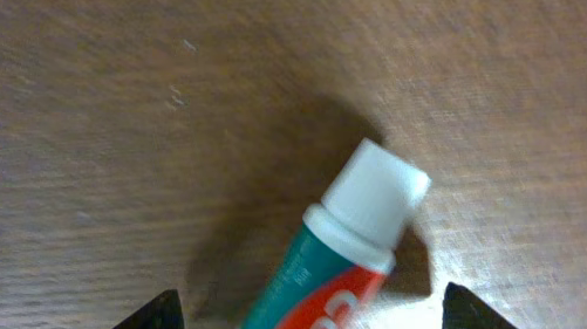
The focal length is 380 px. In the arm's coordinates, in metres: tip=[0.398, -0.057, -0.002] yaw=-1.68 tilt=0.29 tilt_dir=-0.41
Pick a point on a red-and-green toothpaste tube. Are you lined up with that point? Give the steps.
Red-and-green toothpaste tube: at (338, 266)
Where the gripper would land: (298, 311)
Error right in the picture ≈ 0.008 m
Error up in the picture ≈ 0.017 m
Picture right, in the arm's axes = (cos(yaw), sin(yaw)) = (cos(-1.68), sin(-1.68)) = (-0.109, -0.994)
Picture up, in the arm's axes = (-sin(yaw), cos(yaw)) = (0.994, -0.109)
Move = error right * picture right + error up * picture up = 0.008 * (-0.109, -0.994) + 0.017 * (0.994, -0.109) = (0.016, -0.010) m
New position = tip + move = (0.398, -0.057) + (0.016, -0.010) = (0.414, -0.067) m
Length of the move = sqrt(0.016^2 + (-0.010)^2) = 0.019 m
Lined up (within 0.02 m)? 0.019 < 0.02, so yes
